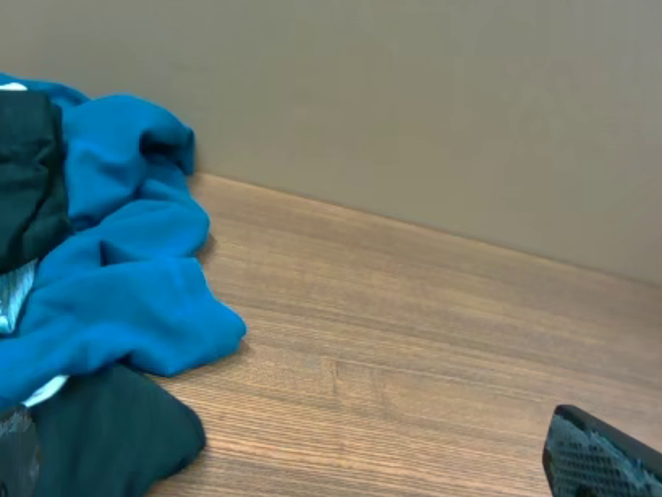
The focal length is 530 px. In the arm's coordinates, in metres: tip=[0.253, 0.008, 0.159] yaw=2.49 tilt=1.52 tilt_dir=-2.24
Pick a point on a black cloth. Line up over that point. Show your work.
Black cloth: at (120, 433)
Spot straight below the gripper: below the image
Error right in the image ≈ -0.048 m
Error up in the image ≈ 0.119 m
Image right, in the arm's axes = (cos(yaw), sin(yaw)) = (cos(2.49), sin(2.49)) = (-0.795, 0.606)
Image up, in the arm's axes = (-sin(yaw), cos(yaw)) = (-0.606, -0.795)
Move = error right × image right + error up × image up = -0.048 × (-0.795, 0.606) + 0.119 × (-0.606, -0.795) = (-0.034, -0.124) m
Target = tip + move = (0.253, 0.008) + (-0.034, -0.124) = (0.219, -0.116) m
Distance to move = √((-0.034)² + (-0.124)²) = 0.129 m
Lined up already (within 0.02 m)? 0.129 ≥ 0.02, so no
